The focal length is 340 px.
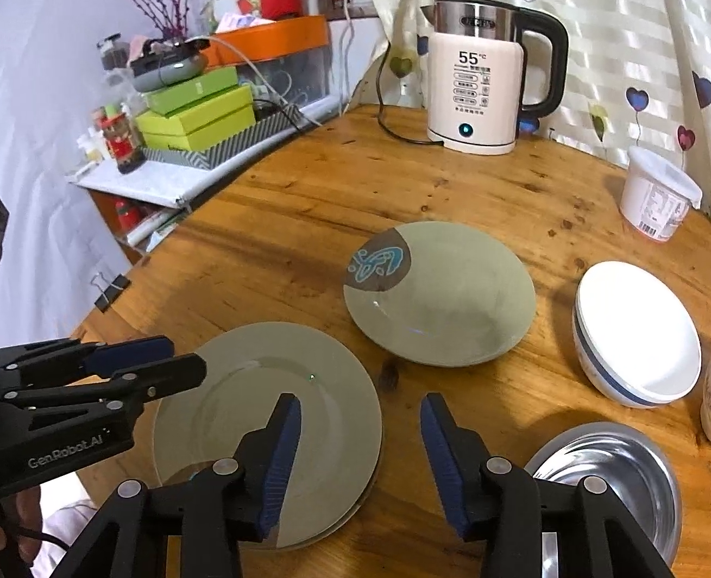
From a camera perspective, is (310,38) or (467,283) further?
(310,38)

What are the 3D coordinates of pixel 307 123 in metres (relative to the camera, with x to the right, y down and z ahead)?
(-0.098, -0.343, 0.624)

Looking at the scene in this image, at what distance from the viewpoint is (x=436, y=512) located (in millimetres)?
157

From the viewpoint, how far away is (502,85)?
0.361 m

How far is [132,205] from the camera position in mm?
862

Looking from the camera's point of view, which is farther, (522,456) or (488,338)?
(488,338)

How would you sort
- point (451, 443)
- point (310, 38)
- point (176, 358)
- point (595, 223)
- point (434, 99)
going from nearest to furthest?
1. point (451, 443)
2. point (176, 358)
3. point (595, 223)
4. point (434, 99)
5. point (310, 38)

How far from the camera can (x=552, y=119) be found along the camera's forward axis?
1.532 ft

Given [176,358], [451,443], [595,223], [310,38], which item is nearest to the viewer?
[451,443]

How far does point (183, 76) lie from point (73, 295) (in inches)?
34.70

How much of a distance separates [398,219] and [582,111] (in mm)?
447

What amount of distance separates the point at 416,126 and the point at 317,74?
324 mm

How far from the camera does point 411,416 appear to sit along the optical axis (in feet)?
0.658

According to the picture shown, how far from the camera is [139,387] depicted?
125mm

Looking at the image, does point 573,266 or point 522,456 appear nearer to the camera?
point 522,456

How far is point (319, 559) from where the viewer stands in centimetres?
14.3

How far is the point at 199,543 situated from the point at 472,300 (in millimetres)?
241

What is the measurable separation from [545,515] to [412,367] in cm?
16.7

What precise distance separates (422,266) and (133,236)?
0.923 m

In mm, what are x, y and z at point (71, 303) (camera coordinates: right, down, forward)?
(-997, 28, 859)

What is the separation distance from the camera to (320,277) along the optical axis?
29.2cm

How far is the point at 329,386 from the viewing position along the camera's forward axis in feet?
0.675

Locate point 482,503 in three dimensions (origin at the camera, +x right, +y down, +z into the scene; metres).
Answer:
(0.030, 0.050, 0.063)
